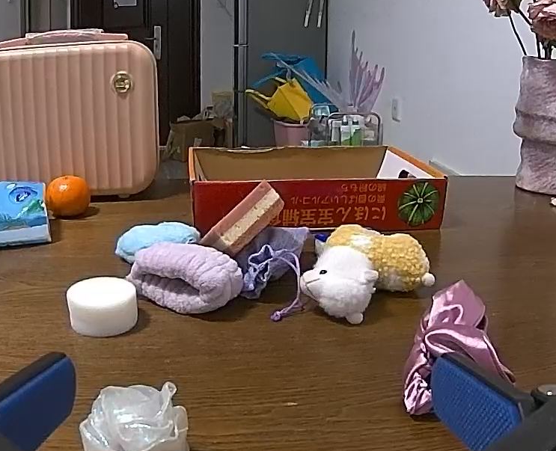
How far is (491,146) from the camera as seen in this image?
1.52 metres

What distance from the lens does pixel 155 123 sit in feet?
2.68

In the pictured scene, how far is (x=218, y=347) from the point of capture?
436mm

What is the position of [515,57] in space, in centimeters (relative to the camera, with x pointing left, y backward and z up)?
(-63.0, -134.1, 44.0)

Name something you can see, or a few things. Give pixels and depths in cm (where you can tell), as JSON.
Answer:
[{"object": "white round sponge", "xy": [101, 307], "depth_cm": 43.6}, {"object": "crumpled clear plastic wrap", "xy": [135, 441]}, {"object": "blue cloth", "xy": [157, 239]}, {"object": "lilac drawstring pouch", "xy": [269, 262], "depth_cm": 49.9}, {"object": "brown wooden table", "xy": [273, 393], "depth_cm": 38.1}, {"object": "pink ribbed case", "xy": [56, 116], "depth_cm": 75.9}]

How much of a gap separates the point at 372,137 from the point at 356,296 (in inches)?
78.96

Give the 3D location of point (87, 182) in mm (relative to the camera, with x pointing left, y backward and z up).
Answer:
(284, -800, 65)

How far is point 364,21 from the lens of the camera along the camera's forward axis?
258.7 centimetres

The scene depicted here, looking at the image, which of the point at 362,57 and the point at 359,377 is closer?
the point at 359,377

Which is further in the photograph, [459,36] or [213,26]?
[213,26]

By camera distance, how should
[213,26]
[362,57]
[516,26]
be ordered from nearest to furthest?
1. [516,26]
2. [362,57]
3. [213,26]

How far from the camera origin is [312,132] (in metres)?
2.73

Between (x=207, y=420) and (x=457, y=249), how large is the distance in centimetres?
42.0

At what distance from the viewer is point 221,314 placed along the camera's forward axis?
19.35 inches

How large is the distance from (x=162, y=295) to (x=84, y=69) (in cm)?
42.0

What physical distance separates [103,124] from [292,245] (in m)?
0.39

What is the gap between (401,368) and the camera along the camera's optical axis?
1.346 ft

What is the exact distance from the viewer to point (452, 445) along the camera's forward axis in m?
0.32
